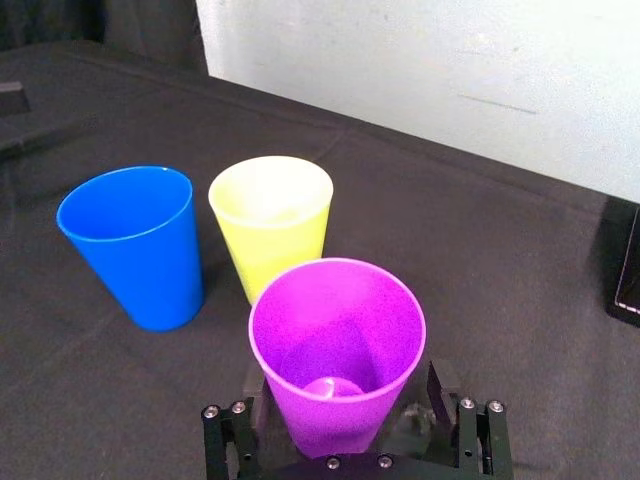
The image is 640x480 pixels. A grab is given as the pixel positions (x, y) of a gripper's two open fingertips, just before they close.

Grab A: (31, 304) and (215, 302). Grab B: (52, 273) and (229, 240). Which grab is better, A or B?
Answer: B

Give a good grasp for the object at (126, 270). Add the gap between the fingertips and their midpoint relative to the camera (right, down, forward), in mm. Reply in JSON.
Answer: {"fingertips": [[58, 271], [219, 218]], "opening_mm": 85, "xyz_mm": [-98, -2, 214]}

